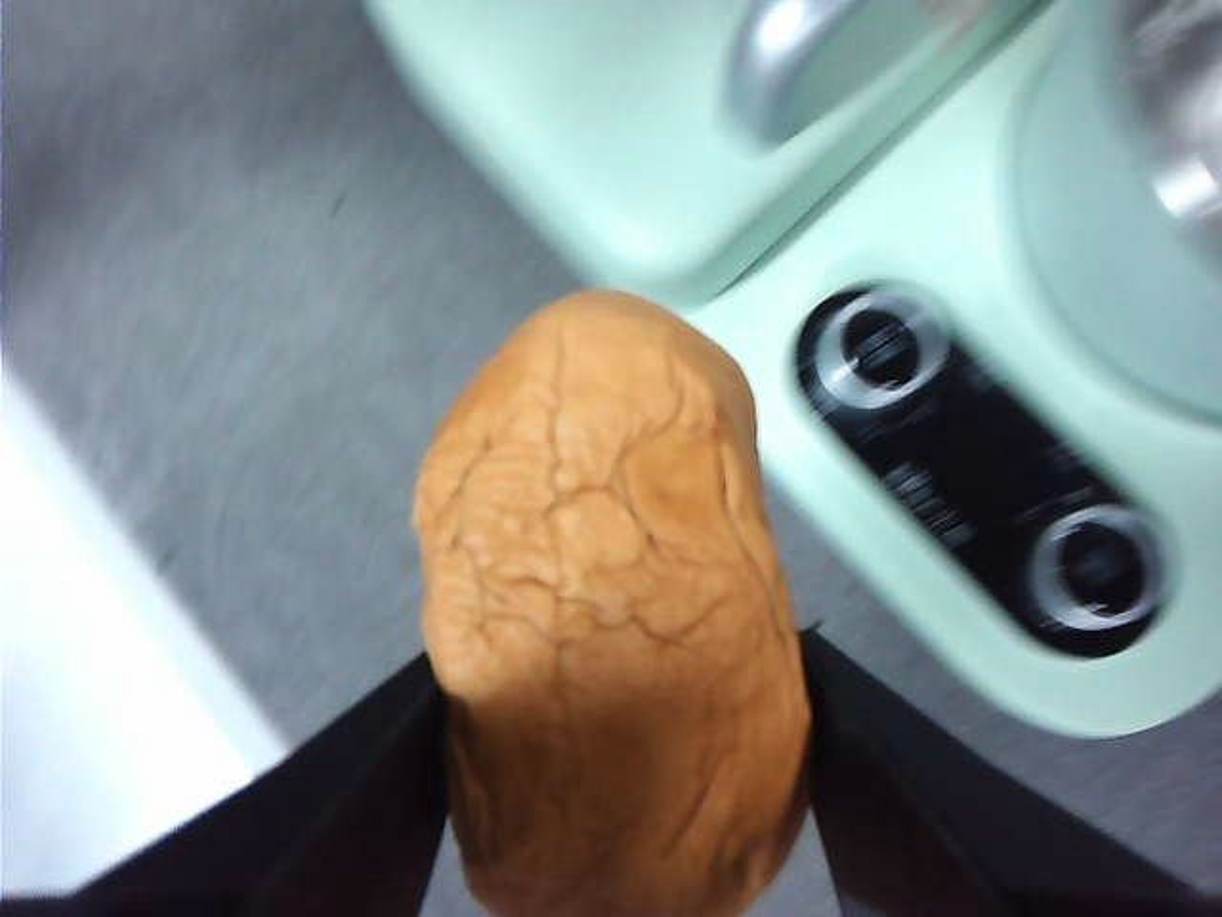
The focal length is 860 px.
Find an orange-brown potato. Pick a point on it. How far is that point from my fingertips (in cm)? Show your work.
Where the fingertips would meet: pixel (633, 662), depth ≈ 12.3 cm
Orange-brown potato: pixel (613, 640), depth ≈ 10.1 cm
Forward = object depth − fingertip depth = 10.1 − 12.3 = -2.2 cm
Right of the fingertips ≈ -0.2 cm
Down from the fingertips ≈ -0.8 cm
Total distance = √(forward² + right² + down²) = √((-2.2)² + (-0.2)² + (-0.8)²) = 2.3 cm
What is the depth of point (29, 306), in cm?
38.8
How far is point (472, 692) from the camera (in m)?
0.101
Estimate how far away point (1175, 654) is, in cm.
24.7
